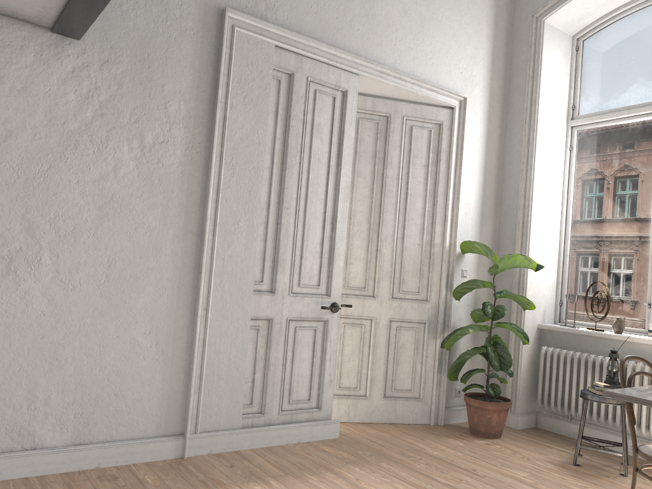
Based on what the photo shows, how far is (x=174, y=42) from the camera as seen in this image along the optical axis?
3.55 metres

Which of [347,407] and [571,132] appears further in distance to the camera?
[571,132]

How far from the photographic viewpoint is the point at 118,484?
3.08 metres

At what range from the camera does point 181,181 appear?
3588 mm

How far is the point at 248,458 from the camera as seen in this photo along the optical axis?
3679 millimetres

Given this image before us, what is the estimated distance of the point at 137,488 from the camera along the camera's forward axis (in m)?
3.04

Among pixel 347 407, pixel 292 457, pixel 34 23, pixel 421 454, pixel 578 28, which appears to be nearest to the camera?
pixel 34 23

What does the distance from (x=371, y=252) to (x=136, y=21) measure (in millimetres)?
2547

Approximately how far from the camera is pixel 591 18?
5.26 m

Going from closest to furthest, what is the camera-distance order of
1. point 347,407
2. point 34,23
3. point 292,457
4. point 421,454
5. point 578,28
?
point 34,23 → point 292,457 → point 421,454 → point 347,407 → point 578,28

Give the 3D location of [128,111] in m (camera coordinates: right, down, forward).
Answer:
(-1.18, -0.83, 3.39)

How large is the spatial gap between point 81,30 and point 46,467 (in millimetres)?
2409

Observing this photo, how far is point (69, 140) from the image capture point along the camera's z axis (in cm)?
321

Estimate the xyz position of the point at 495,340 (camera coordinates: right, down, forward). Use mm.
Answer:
(1467, 789, 4901)

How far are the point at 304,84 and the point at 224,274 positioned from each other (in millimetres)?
1524

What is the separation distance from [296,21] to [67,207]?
2.08 m

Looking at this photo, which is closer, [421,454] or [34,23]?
[34,23]

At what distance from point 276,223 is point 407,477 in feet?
6.25

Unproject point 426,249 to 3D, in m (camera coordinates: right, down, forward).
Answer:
(0.89, 0.00, 4.99)

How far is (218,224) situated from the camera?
374 cm

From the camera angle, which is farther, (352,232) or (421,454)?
(352,232)

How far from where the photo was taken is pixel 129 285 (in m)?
3.41

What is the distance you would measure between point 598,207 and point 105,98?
4236mm
